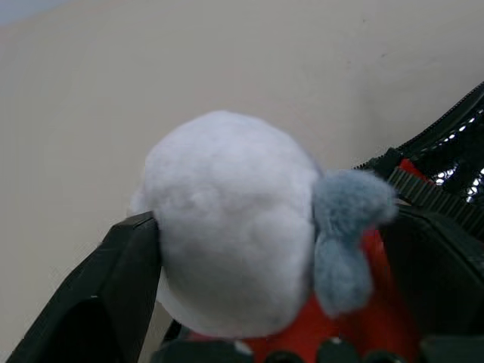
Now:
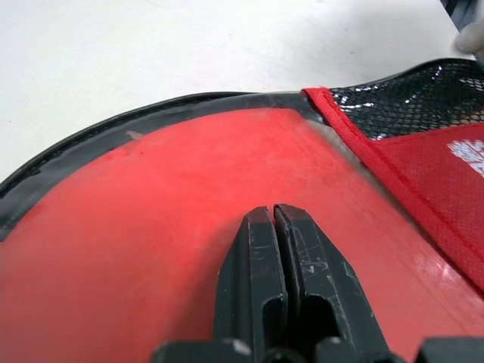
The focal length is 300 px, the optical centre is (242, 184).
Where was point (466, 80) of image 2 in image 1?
out of view
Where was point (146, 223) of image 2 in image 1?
out of view
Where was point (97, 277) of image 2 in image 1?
out of view
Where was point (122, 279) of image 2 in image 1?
out of view
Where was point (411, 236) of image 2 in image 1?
out of view
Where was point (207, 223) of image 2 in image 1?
out of view
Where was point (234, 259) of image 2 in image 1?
on the gripper
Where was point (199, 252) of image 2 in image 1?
out of view
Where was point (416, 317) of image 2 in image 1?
out of view
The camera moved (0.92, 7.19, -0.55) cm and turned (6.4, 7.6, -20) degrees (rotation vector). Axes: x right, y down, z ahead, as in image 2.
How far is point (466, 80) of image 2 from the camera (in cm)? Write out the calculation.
Match in image 1: out of view, so can't triangulate
Estimated depth ≈ 15.6 cm
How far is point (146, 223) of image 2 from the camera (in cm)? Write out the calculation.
Match in image 1: out of view, so can't triangulate
Estimated depth ≈ 10.7 cm
